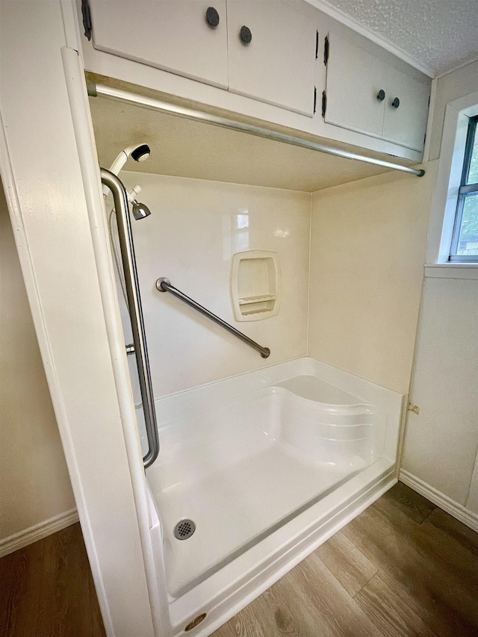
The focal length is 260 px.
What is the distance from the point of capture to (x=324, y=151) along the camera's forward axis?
1.02 m

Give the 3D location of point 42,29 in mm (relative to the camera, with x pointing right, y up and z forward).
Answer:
(-340, 499, 448)

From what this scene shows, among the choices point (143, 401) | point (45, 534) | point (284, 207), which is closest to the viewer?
point (143, 401)

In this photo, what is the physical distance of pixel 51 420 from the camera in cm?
129

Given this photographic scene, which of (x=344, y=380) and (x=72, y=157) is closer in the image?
(x=72, y=157)

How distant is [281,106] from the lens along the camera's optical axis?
890mm

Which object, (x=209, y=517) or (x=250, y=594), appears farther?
(x=209, y=517)

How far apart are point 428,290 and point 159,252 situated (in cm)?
152

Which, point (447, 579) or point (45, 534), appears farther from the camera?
point (45, 534)

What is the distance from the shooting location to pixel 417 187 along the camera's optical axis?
1389mm

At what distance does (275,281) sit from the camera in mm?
1938

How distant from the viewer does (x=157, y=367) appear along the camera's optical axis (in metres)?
1.62

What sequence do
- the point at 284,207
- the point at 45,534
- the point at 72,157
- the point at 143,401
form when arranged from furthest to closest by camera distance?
the point at 284,207 → the point at 45,534 → the point at 143,401 → the point at 72,157

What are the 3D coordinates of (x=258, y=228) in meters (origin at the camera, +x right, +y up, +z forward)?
(0.14, 0.62, 1.81)

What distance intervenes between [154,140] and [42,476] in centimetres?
166

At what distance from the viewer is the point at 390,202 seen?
59.7 inches

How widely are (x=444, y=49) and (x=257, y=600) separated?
7.95ft

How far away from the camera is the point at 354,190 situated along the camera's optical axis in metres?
1.68

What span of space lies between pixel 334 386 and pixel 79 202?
1.96 m

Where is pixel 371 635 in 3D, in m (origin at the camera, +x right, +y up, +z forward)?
(0.50, -1.19, 0.97)

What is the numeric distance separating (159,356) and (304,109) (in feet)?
4.61

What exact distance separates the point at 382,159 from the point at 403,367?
3.79 feet

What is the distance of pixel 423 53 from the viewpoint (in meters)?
1.11
